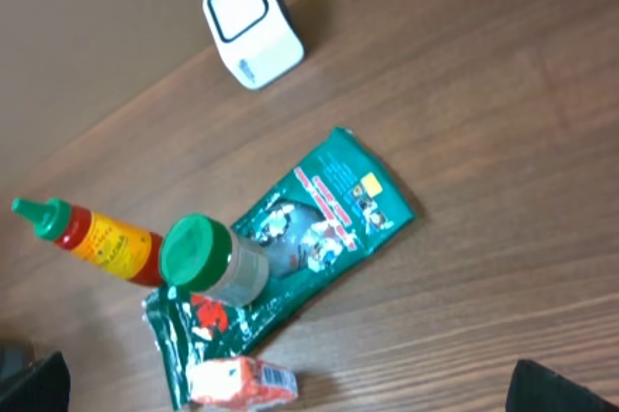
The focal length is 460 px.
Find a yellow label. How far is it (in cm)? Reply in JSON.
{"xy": [116, 245], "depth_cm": 45.9}
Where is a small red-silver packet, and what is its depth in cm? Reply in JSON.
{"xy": [241, 384], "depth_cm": 33.0}
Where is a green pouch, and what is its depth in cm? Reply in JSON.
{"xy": [331, 213], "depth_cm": 41.1}
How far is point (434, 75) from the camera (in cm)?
43.2
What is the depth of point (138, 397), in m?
0.478
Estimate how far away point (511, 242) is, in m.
0.331
